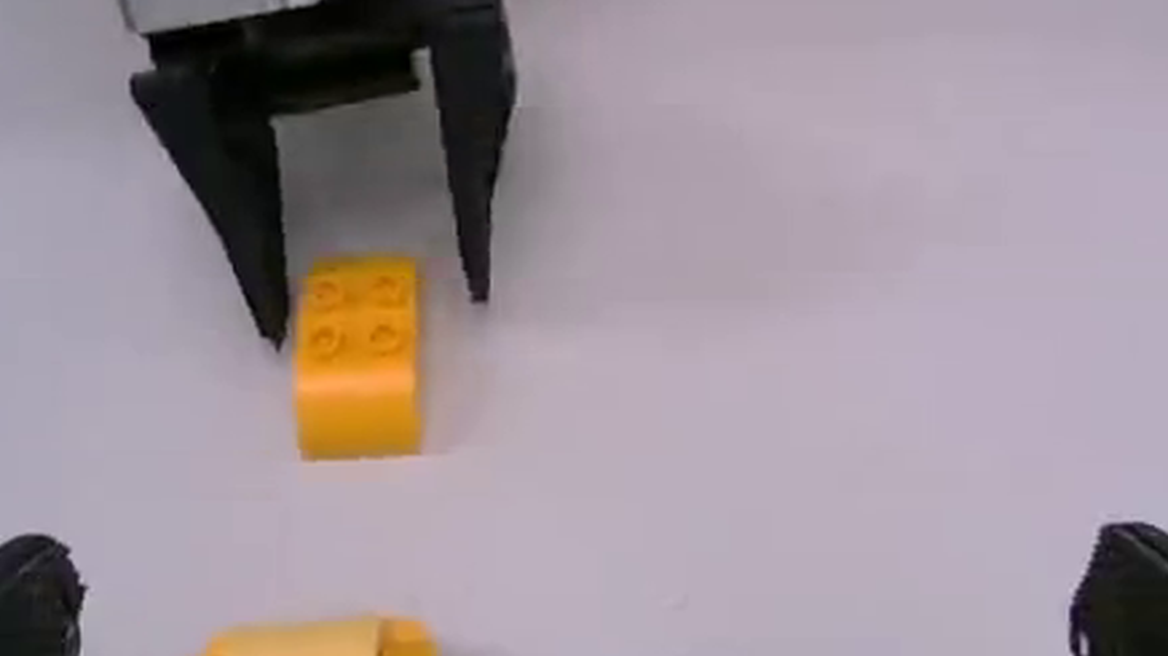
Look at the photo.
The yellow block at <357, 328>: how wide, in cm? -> I'd say 3.3 cm.
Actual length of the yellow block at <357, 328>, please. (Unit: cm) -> Around 5.4 cm long.
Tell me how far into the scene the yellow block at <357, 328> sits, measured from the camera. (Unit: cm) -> Around 28.5 cm.
